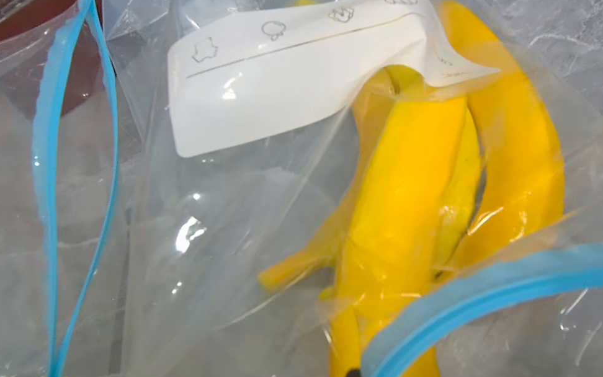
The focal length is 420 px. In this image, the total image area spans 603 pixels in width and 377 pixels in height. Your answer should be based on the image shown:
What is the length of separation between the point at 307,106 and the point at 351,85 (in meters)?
0.024

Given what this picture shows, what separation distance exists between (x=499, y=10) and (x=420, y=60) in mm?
127

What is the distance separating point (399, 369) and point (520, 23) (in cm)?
25.5

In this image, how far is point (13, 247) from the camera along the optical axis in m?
0.282

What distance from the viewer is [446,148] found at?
0.179 meters

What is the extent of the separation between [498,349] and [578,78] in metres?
0.161

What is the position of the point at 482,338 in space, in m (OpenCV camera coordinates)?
(0.084, 0.065, 0.186)

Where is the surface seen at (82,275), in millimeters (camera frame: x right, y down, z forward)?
(-118, 44, 260)

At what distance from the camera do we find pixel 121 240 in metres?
0.263

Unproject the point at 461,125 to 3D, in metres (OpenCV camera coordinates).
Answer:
(0.076, -0.028, 0.185)

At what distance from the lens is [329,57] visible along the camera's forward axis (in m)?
0.198

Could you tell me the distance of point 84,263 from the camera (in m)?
0.264

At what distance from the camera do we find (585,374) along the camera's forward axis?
0.168 meters

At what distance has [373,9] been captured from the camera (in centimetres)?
20.1

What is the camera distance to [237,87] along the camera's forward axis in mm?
208

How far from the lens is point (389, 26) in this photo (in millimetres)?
195

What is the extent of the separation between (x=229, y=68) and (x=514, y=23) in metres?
0.193

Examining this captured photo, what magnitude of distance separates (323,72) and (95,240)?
16.5 centimetres
